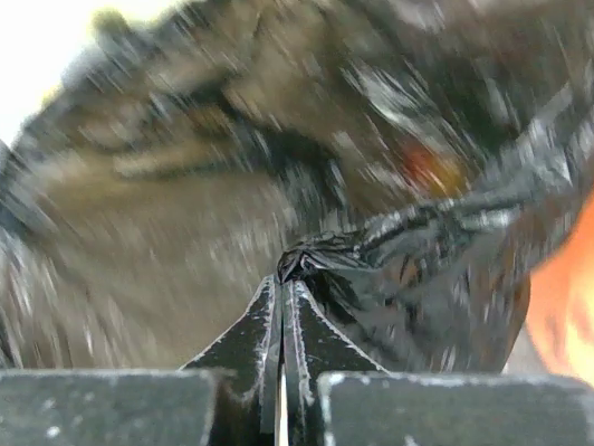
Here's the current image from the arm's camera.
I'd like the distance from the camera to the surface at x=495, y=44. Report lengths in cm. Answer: around 20.0 centimetres
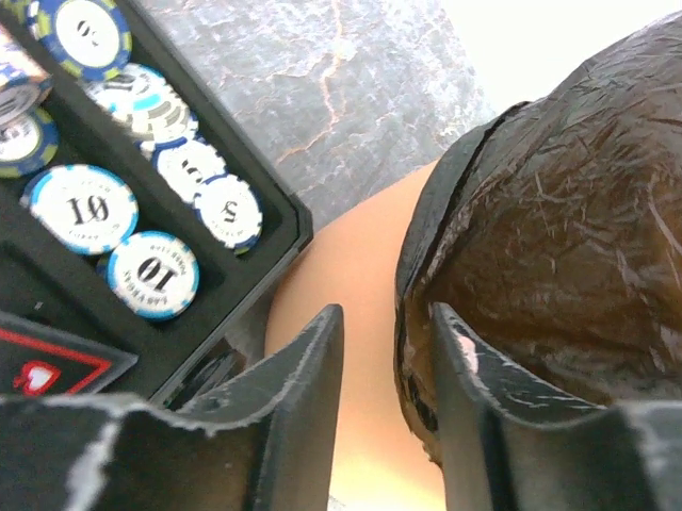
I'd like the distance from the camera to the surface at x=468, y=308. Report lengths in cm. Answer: around 14.4 centimetres
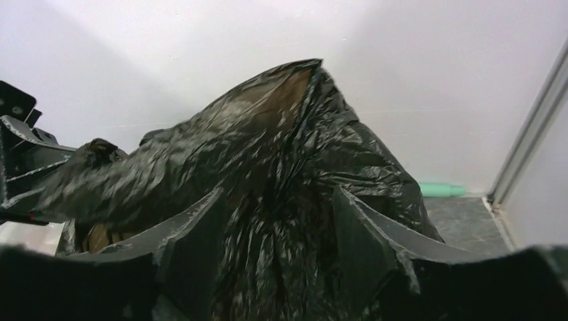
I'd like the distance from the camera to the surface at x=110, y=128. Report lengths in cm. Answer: around 75.0 centimetres
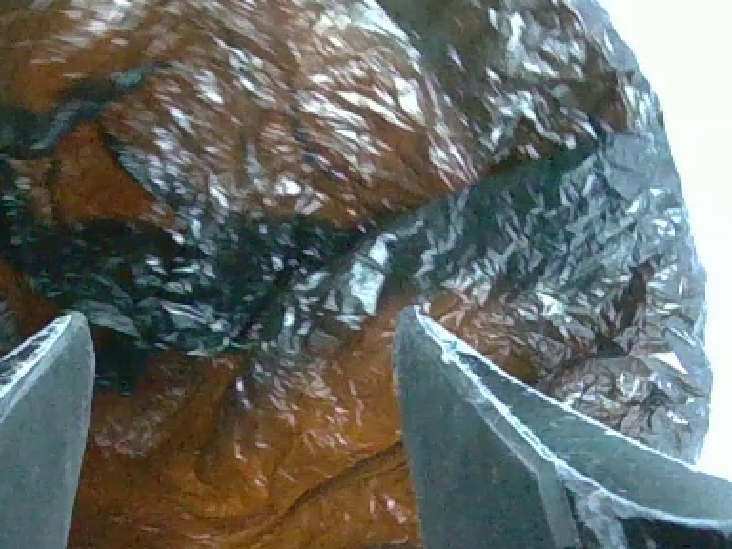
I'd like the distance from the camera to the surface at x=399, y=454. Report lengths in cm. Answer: around 26.1 centimetres
